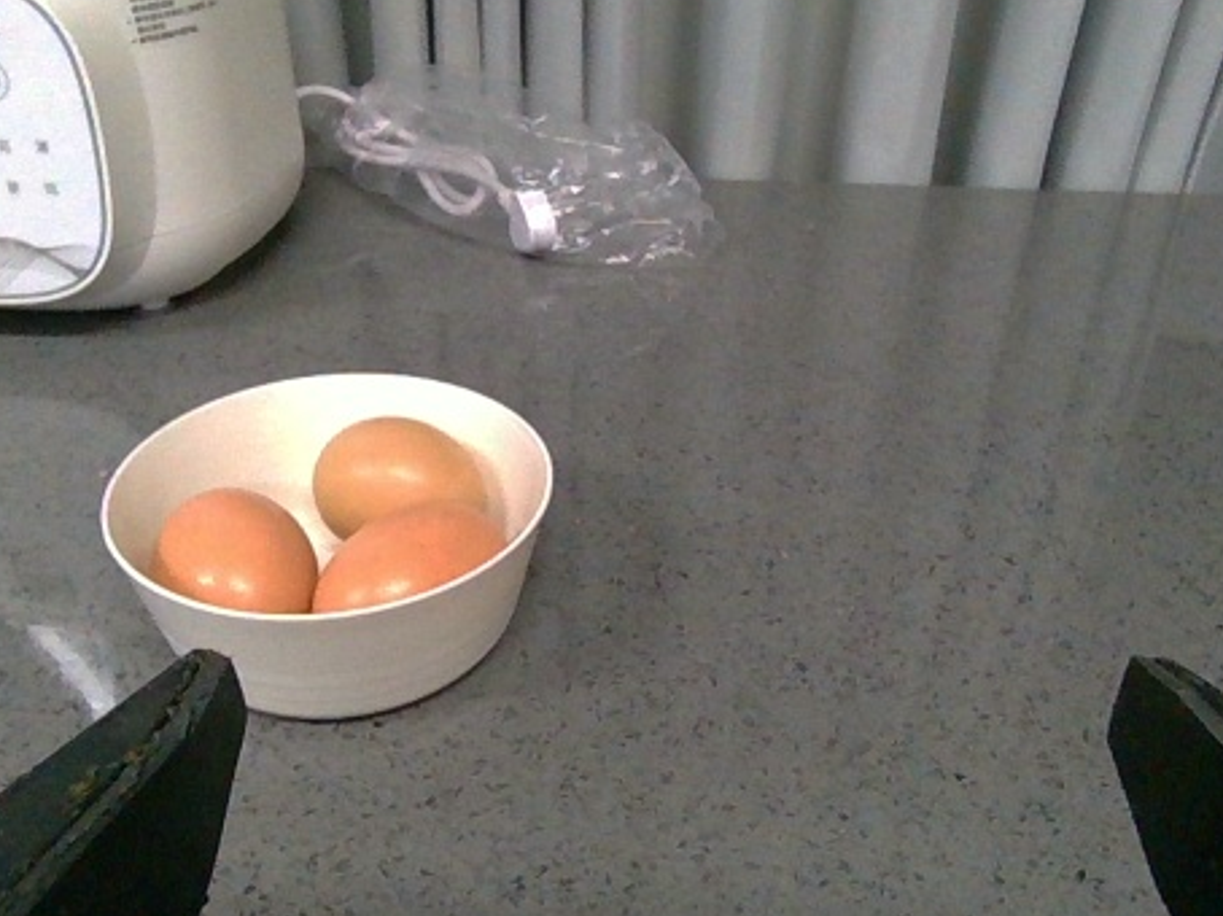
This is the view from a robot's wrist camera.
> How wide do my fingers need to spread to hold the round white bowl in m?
Roughly 0.106 metres.
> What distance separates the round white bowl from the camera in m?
The round white bowl sits about 0.254 metres away.
